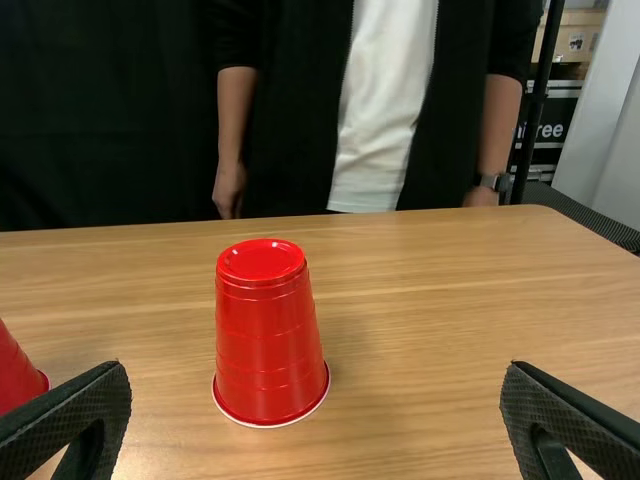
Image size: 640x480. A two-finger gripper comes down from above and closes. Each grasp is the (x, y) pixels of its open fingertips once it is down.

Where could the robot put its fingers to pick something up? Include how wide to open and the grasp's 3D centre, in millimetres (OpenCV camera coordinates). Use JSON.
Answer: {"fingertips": [[200, 310], [327, 297]], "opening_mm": 89, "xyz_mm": [-34, 44, 273]}

